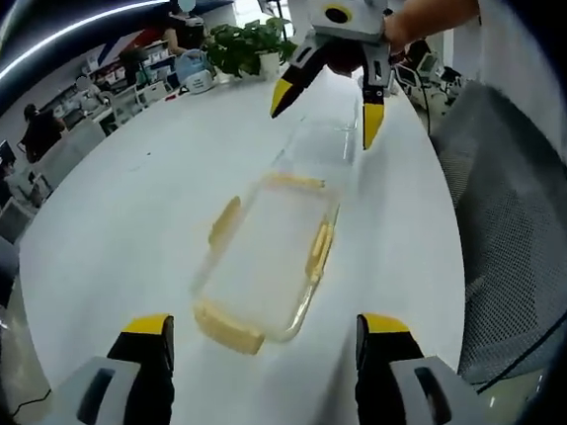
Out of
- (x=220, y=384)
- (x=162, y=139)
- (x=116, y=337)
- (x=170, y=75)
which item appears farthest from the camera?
(x=170, y=75)

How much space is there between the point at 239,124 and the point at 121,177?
297 mm

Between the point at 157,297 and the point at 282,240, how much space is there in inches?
5.85

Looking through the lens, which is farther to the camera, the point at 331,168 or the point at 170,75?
the point at 170,75

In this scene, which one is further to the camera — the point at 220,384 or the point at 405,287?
the point at 405,287

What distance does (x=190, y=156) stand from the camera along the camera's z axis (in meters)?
0.359

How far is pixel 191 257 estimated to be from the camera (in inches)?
8.27

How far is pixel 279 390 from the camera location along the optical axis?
0.118 m

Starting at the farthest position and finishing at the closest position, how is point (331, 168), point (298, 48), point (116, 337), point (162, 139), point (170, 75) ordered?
point (170, 75) > point (162, 139) > point (331, 168) > point (298, 48) > point (116, 337)

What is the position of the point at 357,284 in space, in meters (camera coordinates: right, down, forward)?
(0.067, 0.064, 0.173)

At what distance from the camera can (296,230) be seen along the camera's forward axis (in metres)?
0.219

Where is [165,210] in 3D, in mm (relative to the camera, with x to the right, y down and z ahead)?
(-169, -5, 267)

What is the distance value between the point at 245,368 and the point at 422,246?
208 mm

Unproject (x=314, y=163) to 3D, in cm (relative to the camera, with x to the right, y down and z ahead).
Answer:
(4.5, -7.1, 29.5)

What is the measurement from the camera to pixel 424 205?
0.223 metres

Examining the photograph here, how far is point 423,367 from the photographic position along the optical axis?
0.048 meters

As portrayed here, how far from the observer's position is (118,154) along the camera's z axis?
1.558 ft

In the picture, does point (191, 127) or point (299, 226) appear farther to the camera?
point (191, 127)

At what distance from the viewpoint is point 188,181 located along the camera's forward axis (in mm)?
306

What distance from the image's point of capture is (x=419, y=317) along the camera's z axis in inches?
5.52

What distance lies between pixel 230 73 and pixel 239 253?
2.758 feet

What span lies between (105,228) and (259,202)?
0.914ft

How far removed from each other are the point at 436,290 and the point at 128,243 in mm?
377
